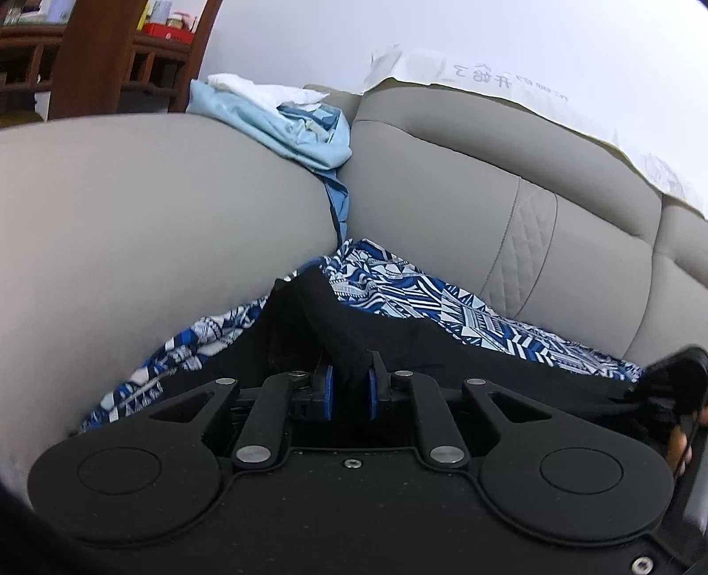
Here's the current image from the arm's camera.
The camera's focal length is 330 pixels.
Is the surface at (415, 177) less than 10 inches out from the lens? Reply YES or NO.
NO.
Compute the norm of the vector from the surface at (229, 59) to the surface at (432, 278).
40.3 inches or so.
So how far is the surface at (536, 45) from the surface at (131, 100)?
Around 46.6 inches.
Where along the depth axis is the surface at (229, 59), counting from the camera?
It's roughly 35.9 inches from the lens.
